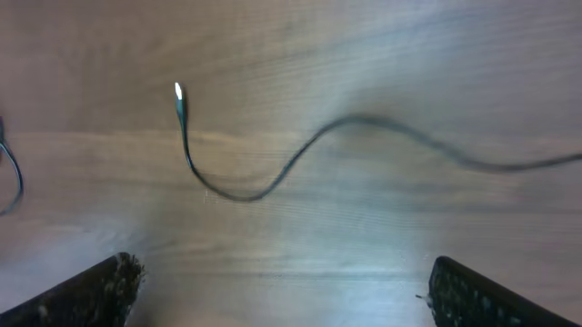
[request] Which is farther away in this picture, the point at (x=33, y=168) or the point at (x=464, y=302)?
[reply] point at (x=33, y=168)
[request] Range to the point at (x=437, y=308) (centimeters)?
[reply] 9.1
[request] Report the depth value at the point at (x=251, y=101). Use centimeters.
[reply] 35.9
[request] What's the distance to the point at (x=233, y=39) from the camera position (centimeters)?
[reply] 34.9
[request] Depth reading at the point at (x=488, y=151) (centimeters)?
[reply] 29.6
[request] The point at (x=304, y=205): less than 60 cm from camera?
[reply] yep
